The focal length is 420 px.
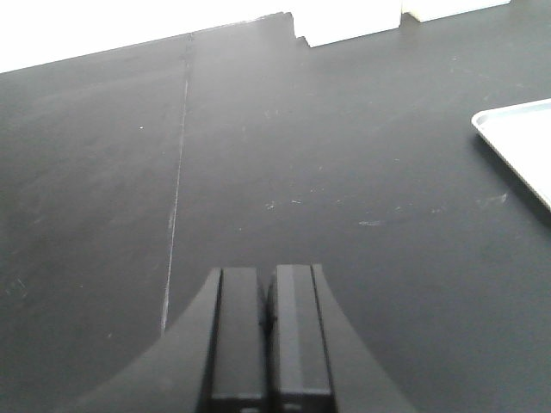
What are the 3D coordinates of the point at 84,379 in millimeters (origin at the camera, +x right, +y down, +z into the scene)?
(-108, 113, 251)

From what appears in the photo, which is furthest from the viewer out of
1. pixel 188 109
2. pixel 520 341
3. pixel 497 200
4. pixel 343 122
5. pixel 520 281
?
pixel 188 109

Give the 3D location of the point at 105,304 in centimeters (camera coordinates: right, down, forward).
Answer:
(-11.3, 8.0, 29.4)

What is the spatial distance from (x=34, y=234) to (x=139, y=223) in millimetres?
97

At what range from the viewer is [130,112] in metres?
0.54

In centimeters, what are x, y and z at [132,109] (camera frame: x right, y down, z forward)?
(-17.7, -10.2, 55.1)

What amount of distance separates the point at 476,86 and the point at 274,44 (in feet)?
1.04

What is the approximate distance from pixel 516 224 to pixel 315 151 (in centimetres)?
17.6

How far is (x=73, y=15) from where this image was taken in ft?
2.43

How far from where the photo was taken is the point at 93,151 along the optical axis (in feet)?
1.56

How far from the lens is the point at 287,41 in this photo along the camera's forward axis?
64.5 cm

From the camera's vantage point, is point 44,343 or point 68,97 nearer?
point 44,343

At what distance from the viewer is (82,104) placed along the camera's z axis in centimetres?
59.5

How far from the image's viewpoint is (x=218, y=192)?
1.227ft

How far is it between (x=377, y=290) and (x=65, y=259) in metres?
0.24

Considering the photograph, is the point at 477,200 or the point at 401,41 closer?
the point at 477,200

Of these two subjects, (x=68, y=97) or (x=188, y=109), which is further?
(x=68, y=97)

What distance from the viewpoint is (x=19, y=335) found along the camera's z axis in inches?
11.20

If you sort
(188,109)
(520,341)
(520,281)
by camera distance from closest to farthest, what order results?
(520,341), (520,281), (188,109)

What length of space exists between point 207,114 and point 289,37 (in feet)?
0.80

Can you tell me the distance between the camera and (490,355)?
0.722 feet

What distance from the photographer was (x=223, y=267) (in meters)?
0.31

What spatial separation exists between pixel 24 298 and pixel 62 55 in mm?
603
